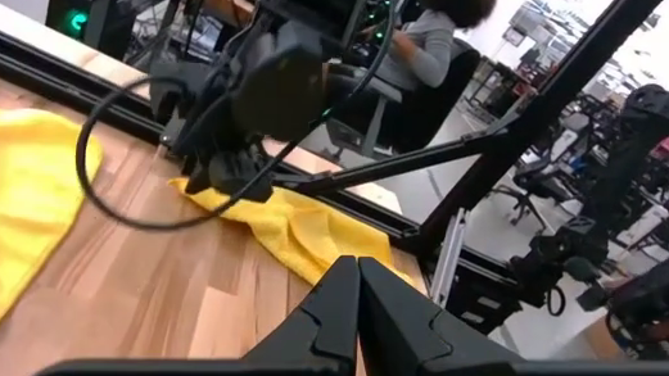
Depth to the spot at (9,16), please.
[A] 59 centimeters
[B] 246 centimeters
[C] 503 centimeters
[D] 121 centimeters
A
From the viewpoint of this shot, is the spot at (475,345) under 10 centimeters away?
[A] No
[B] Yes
B
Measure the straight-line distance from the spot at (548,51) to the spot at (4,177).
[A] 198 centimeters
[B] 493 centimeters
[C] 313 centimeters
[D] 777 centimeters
B
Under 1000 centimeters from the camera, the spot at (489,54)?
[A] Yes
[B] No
A
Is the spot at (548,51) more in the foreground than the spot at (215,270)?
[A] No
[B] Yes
A
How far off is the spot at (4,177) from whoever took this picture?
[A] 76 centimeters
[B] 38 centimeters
B
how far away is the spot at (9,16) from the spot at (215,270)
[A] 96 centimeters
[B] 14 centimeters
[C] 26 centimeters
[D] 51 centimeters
D
